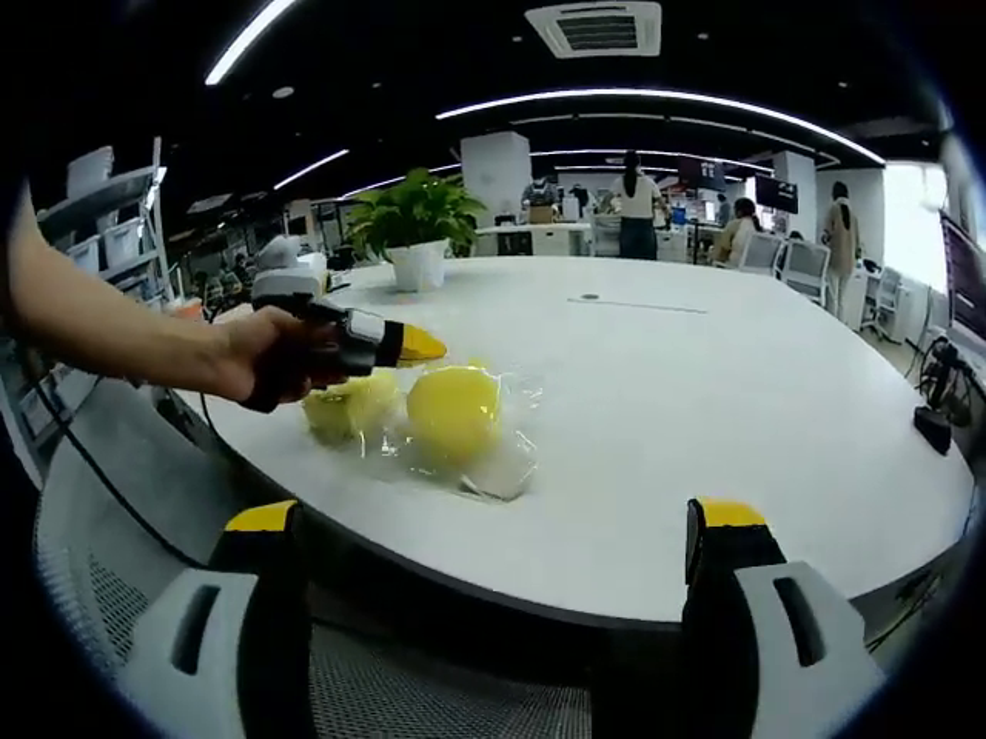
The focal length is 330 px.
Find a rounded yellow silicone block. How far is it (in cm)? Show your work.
Location: (453, 401)
Edges: (409, 415), (498, 415)
Apparent size = 498 - 409 = 89 px
Physical size: about 7.6 cm
Depth = focal length * physical size / apparent size = 330 * 7.6 / 89 = 28.2 cm
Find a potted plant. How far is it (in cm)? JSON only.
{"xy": [409, 222], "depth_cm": 73.0}
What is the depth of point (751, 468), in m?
0.200
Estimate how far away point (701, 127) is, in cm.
349.1
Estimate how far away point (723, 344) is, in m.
0.408
